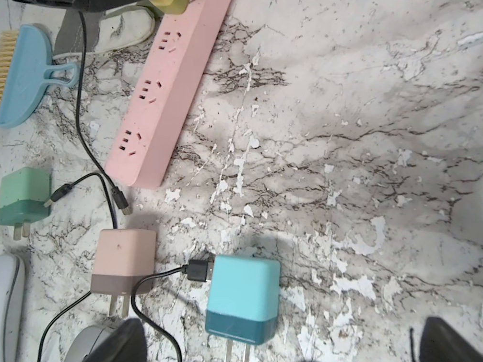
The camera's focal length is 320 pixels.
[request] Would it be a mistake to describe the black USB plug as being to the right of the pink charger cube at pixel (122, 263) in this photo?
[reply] no
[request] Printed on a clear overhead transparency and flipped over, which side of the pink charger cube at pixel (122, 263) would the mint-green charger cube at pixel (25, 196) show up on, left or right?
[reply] right
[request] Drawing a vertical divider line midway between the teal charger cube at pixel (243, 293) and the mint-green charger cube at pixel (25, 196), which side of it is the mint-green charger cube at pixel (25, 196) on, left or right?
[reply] left
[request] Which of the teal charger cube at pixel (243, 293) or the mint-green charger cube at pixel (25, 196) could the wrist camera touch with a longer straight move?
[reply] the mint-green charger cube
